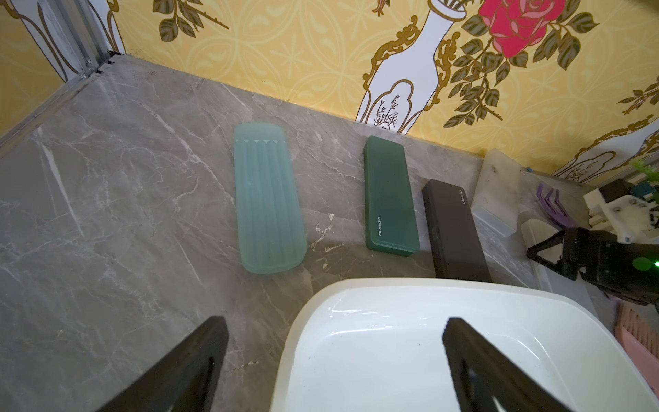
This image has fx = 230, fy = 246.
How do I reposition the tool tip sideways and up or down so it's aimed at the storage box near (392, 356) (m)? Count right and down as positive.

[0.064, 0.161]

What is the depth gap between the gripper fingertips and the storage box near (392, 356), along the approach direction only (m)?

0.085

